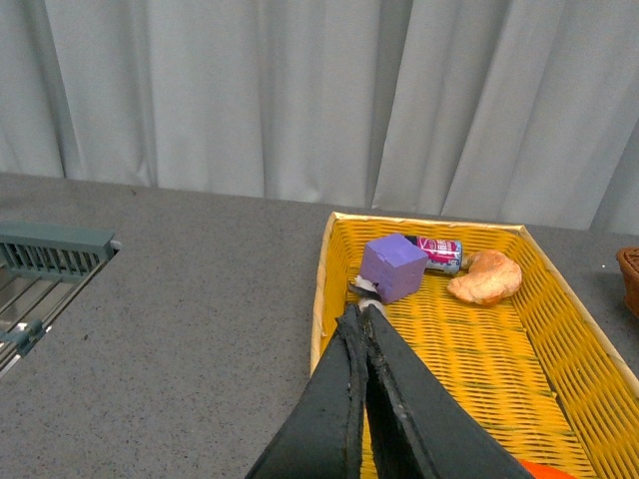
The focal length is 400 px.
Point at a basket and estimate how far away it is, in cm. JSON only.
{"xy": [626, 254], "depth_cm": 52.9}
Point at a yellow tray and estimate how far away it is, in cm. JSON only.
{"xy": [529, 363], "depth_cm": 43.9}
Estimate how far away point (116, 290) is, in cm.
51.3
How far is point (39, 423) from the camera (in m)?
0.358
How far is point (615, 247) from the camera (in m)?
0.674
